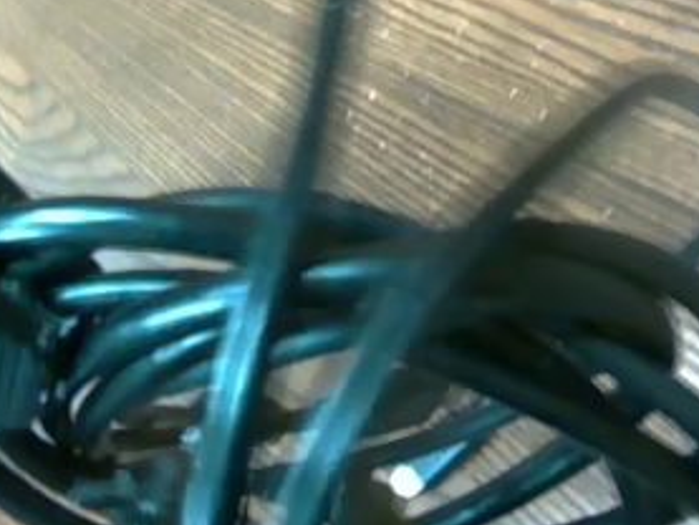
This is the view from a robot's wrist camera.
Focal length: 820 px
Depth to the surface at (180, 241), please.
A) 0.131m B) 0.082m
B
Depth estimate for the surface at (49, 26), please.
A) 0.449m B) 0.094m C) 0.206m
A
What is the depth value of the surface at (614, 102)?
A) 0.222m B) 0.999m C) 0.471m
A
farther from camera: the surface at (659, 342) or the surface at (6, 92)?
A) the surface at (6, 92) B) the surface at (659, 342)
A
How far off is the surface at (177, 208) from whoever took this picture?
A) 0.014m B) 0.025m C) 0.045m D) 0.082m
D
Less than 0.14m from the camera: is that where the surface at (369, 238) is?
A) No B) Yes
B
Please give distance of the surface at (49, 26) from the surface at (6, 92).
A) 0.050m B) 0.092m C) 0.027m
A
